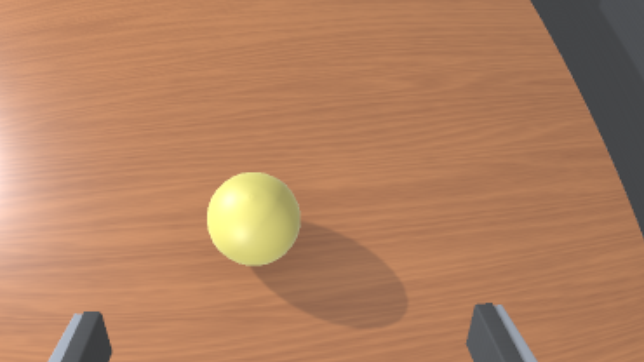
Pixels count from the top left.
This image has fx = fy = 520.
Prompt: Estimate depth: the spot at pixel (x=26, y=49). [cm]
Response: approx. 30.9 cm

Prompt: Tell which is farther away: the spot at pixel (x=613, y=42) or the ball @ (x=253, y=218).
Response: the spot at pixel (x=613, y=42)

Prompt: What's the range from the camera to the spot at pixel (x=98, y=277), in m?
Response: approx. 0.236 m

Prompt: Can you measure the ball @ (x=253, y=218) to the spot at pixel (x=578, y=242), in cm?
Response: approx. 17.8 cm

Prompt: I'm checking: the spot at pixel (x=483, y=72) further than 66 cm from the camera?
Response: nope

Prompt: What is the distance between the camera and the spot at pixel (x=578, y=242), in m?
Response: approx. 0.262 m

